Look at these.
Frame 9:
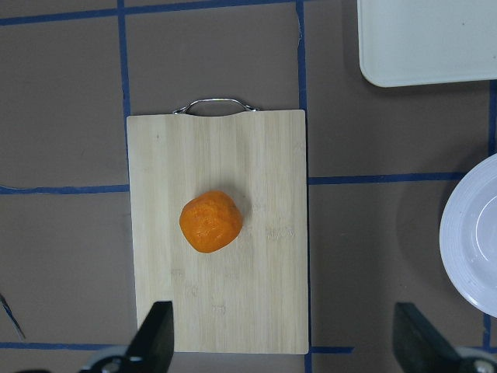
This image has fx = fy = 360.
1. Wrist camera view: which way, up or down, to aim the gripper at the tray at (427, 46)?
up
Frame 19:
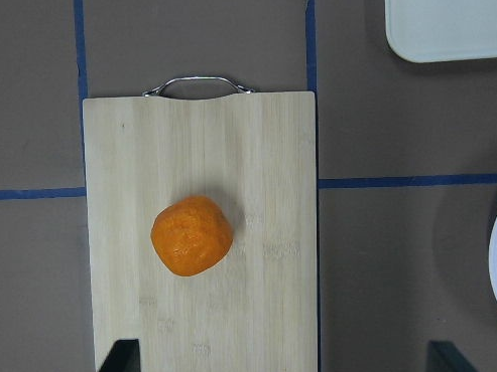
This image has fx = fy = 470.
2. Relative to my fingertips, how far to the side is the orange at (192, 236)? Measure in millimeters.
left: 57 mm
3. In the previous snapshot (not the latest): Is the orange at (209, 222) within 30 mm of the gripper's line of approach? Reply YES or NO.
NO
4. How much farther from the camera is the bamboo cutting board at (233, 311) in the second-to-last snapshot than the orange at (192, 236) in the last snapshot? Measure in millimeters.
79 mm
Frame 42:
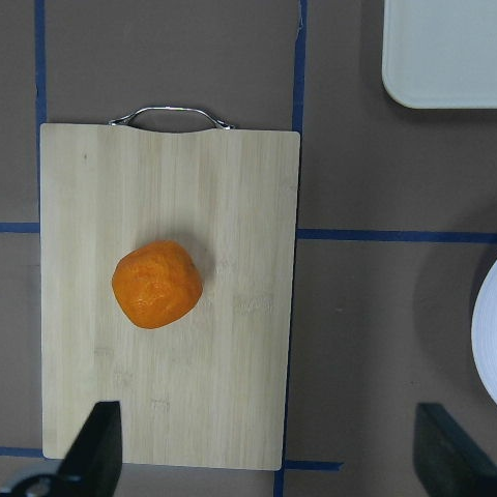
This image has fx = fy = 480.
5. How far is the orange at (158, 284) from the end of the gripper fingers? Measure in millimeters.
approximately 244 mm
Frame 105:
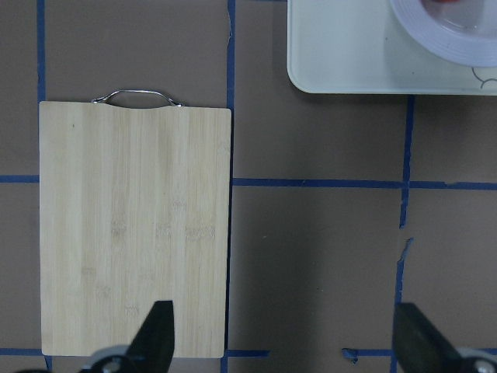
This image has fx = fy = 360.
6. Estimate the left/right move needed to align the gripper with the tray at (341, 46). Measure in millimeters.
right: 104 mm
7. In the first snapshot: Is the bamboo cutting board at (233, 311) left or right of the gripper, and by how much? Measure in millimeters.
left: 38 mm
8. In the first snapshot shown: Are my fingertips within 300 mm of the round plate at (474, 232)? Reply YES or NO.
NO
